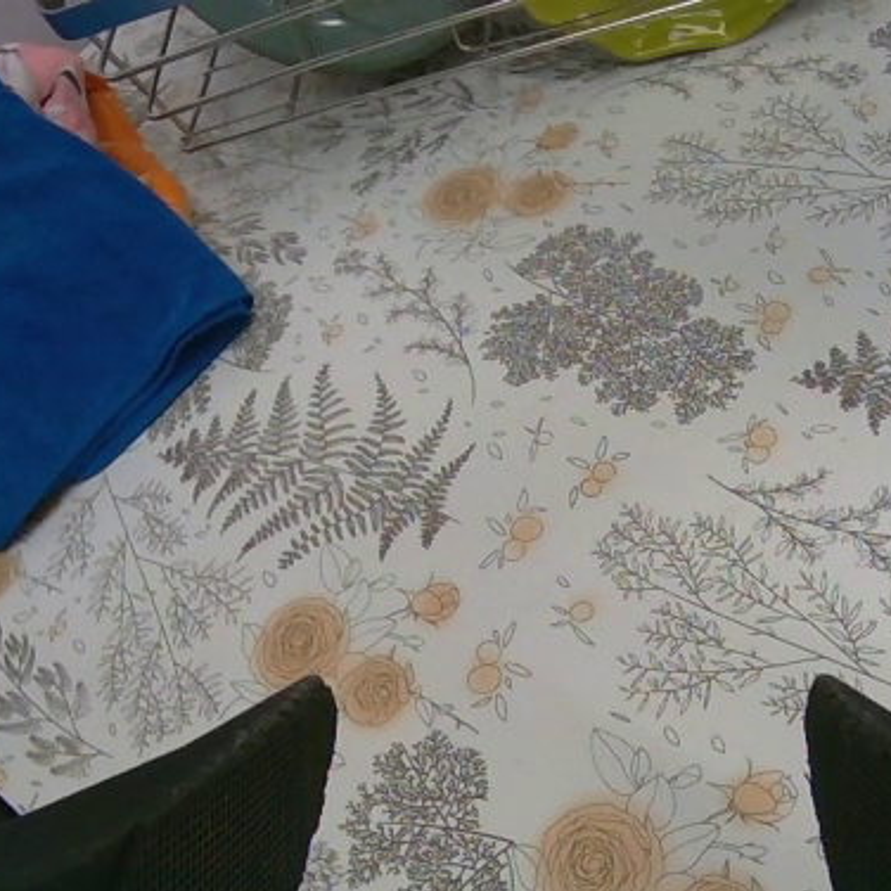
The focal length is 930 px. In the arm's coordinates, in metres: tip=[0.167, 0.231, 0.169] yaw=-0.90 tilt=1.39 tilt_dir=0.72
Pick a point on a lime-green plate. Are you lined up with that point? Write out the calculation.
Lime-green plate: at (655, 36)
Going straight down, the gripper lands at: (716, 884)
Gap right in the picture: about 0.004 m
Gap up in the picture: about 0.393 m
Picture right, in the arm's axes = (cos(yaw), sin(yaw)) = (cos(-0.90), sin(-0.90)) = (0.622, -0.783)
Picture up, in the arm's axes = (-sin(yaw), cos(yaw)) = (0.783, 0.622)
Move = gap right * picture right + gap up * picture up = 0.004 * (0.622, -0.783) + 0.393 * (0.783, 0.622) = (0.310, 0.241) m
Target = tip + move = (0.167, 0.231) + (0.310, 0.241) = (0.477, 0.472) m
Length of the move = sqrt(0.310^2 + 0.241^2) = 0.393 m
Lined up (within 0.02 m)? 0.393 >= 0.02, so no
